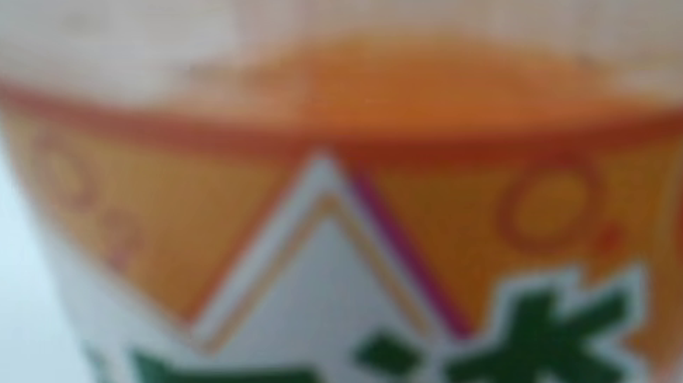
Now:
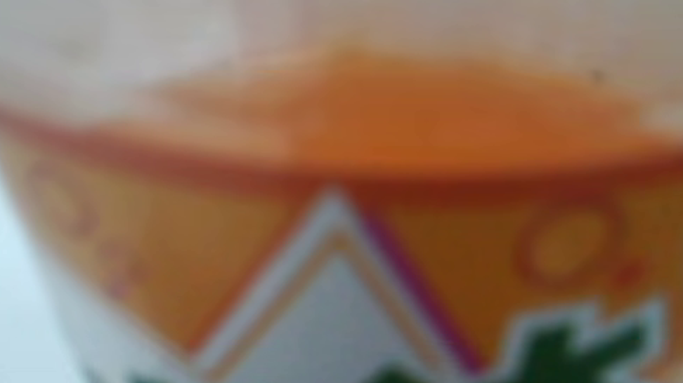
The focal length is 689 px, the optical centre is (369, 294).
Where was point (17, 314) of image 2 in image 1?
[14, 316]
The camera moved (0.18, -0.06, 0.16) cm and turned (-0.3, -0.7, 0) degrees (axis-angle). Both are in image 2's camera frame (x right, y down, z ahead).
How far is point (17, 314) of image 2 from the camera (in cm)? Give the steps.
Same point in image 1: (14, 316)
Lens distortion: small
Corrected for the turn = (14, 316) rotated by (0.3, 0.7, 0) degrees = (25, 312)
Disparity in x = 25 - 17 = 8 px, too small to triangulate
Depth ≈ 24.2 cm
